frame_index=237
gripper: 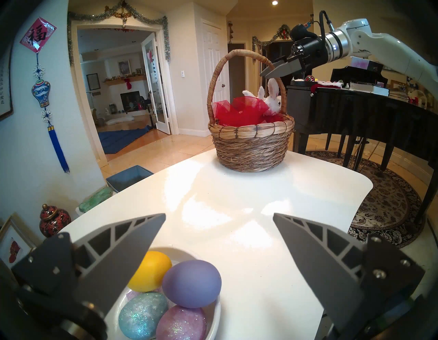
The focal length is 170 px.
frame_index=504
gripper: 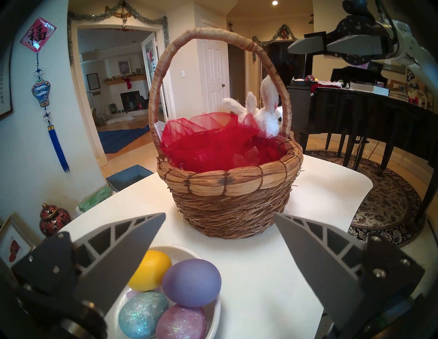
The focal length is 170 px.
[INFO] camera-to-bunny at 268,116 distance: 293 mm
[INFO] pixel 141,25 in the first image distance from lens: 2211 mm
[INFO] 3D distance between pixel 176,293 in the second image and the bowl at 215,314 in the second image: 39 mm
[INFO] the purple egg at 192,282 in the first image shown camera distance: 127 mm
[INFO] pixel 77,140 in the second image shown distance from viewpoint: 1068 mm
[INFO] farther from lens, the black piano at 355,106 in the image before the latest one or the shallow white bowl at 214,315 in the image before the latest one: the black piano
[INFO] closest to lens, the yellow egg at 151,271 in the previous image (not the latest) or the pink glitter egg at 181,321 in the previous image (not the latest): the pink glitter egg
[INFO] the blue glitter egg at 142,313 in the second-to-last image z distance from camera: 126 mm
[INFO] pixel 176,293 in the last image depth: 124 mm
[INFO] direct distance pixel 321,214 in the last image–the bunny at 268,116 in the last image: 205 mm
